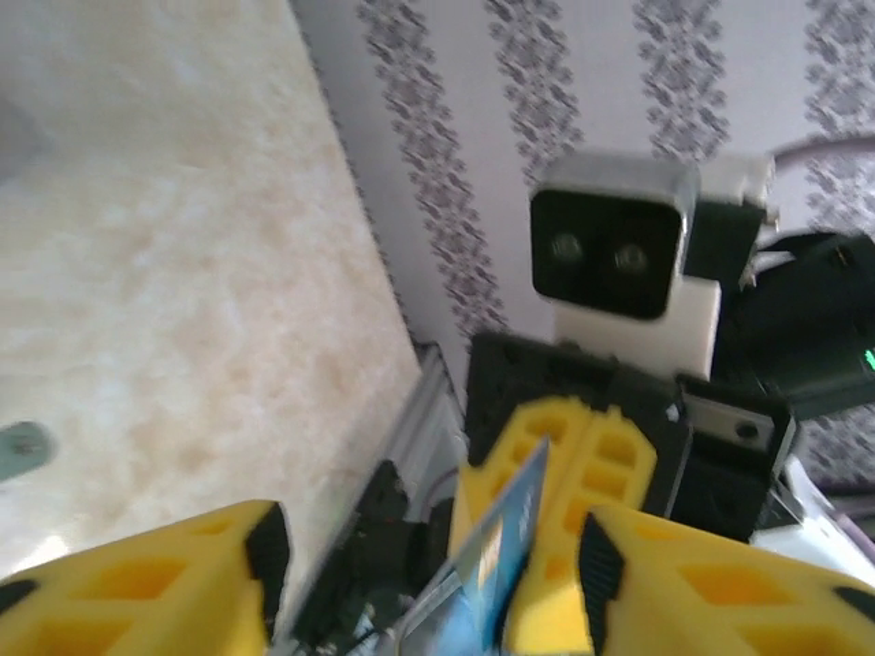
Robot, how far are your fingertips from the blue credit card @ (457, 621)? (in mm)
18 mm
